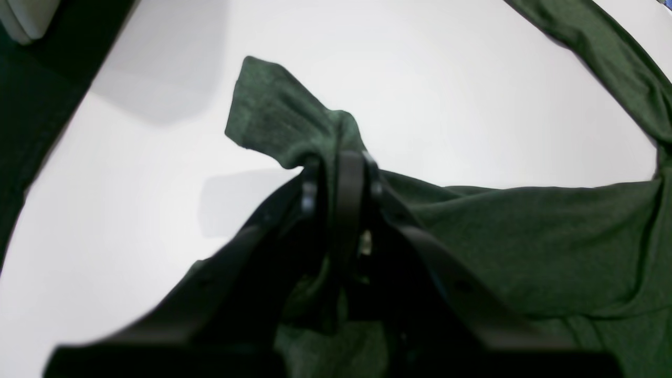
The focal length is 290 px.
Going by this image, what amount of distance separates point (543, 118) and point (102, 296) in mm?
350

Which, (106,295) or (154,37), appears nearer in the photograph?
(106,295)

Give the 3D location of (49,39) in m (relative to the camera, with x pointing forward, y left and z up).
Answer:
(0.215, 0.226, 0.118)

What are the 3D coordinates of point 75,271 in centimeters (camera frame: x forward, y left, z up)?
(15.9, 15.1, -4.5)

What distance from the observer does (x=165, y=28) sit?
0.238 m

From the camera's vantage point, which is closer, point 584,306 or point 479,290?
point 479,290

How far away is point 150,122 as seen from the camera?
201mm

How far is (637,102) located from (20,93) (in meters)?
0.505

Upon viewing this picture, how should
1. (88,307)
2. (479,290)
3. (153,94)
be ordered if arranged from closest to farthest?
1. (479,290)
2. (88,307)
3. (153,94)

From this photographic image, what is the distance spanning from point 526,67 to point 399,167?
0.185 meters

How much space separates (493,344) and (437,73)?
256mm

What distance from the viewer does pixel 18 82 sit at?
197mm

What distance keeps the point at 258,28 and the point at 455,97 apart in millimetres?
185

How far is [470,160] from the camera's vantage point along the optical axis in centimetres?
22.4

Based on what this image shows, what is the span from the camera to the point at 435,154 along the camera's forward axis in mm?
222

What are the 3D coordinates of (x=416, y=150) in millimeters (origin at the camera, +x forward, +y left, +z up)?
(221, -58, 32)

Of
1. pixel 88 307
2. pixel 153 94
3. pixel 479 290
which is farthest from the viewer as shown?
pixel 153 94

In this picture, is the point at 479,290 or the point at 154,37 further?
the point at 154,37

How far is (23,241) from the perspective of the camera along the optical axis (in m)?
0.161

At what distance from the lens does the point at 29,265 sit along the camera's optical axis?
15.7cm

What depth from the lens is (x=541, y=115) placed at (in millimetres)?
254

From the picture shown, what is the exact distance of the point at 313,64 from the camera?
24.3cm

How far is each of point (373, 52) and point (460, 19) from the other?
0.115 metres
